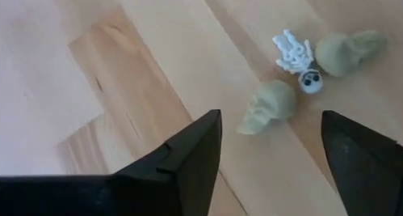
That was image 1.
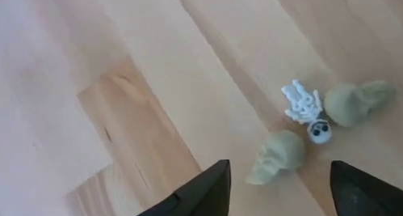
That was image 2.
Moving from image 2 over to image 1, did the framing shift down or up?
Down
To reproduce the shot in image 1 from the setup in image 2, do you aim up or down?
Down
